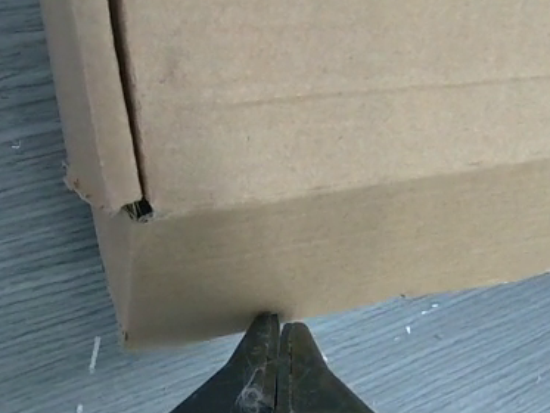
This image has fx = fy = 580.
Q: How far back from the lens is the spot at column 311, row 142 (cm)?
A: 10.4cm
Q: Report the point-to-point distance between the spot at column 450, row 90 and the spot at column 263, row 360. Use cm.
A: 6.4cm
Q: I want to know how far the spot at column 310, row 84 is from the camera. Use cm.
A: 10.4cm
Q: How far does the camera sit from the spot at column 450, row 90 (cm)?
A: 11.5cm
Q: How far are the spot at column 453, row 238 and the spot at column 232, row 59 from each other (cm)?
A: 7.4cm
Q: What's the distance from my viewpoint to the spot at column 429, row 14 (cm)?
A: 11.3cm
